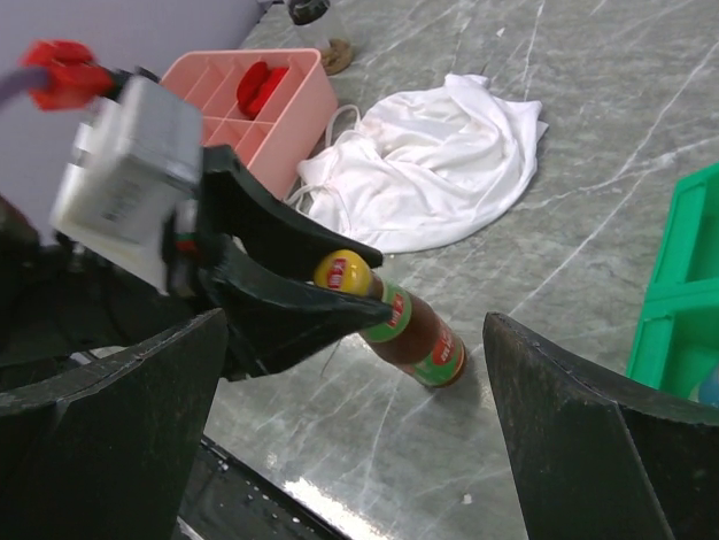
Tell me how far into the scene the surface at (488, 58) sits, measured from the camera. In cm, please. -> 58.0
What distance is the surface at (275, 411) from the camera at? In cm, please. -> 45.7
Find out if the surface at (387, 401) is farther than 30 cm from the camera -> Yes
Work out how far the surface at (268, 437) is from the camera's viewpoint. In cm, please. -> 44.7
